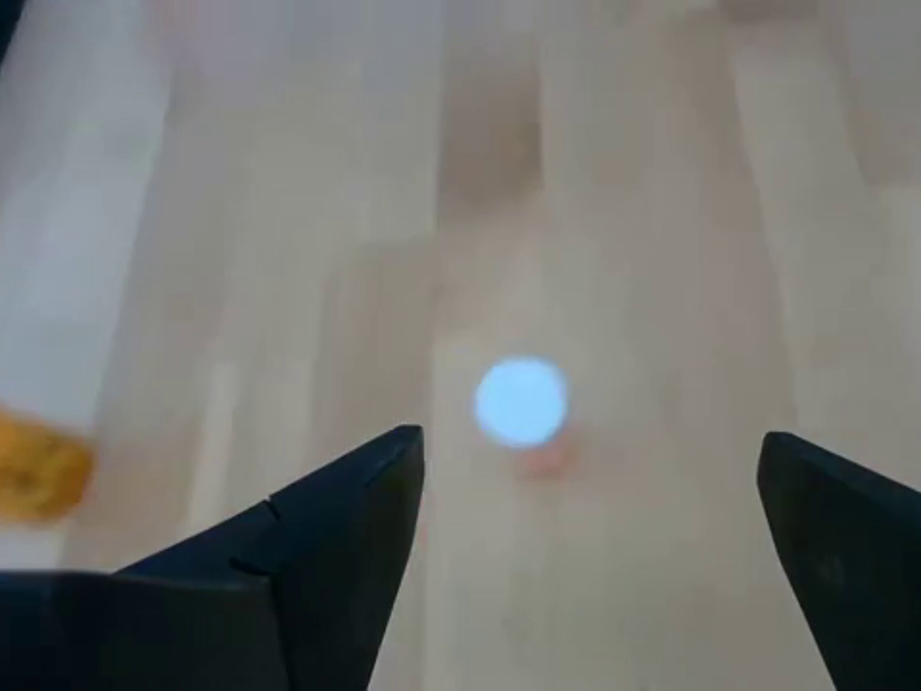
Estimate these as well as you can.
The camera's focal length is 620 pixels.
Q: fingertip offset to the bottle at (4, 469) in gripper frame? -> left 19.2 cm / down 5.4 cm / forward 8.6 cm
